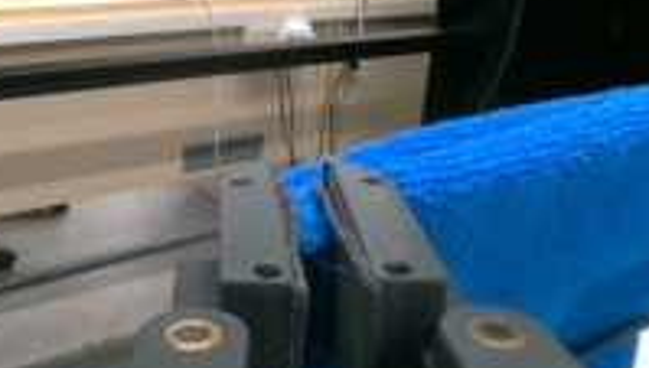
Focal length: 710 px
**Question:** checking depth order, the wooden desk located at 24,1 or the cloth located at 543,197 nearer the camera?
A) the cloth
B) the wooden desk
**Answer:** A) the cloth

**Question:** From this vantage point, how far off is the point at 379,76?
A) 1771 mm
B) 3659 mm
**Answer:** A) 1771 mm

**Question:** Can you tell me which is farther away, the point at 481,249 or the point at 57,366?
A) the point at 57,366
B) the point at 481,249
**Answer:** A) the point at 57,366

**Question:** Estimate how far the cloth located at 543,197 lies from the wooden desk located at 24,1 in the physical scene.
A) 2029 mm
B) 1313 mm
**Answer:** B) 1313 mm

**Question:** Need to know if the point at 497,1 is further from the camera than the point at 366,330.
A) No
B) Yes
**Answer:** B) Yes

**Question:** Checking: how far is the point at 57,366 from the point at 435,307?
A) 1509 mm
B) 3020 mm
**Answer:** A) 1509 mm

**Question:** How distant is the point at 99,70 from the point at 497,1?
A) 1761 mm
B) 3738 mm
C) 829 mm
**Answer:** C) 829 mm

